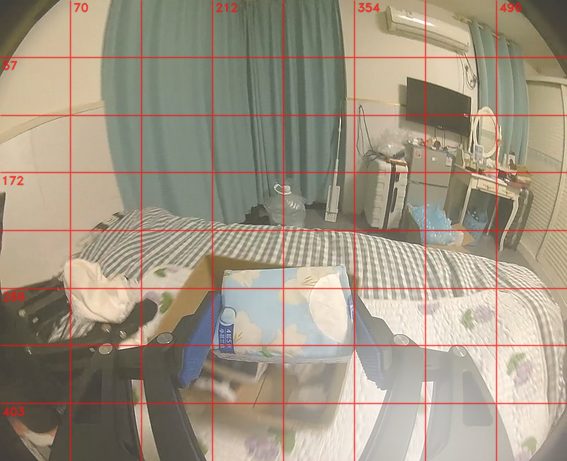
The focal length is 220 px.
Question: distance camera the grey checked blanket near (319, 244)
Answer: 48.7 centimetres

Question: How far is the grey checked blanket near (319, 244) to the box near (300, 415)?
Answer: 35.8 centimetres

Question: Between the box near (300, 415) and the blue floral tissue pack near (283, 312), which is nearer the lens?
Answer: The blue floral tissue pack

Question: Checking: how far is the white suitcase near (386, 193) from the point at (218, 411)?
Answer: 171.4 centimetres

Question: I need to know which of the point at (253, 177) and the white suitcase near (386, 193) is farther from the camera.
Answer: The point at (253, 177)

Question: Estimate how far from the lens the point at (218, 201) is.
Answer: 154.2 centimetres

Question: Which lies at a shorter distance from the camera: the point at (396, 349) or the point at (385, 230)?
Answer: The point at (396, 349)

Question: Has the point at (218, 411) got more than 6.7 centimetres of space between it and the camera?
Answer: Yes

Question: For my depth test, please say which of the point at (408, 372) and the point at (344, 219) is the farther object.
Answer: The point at (344, 219)

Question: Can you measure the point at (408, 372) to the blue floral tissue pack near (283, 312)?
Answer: 6.2 centimetres

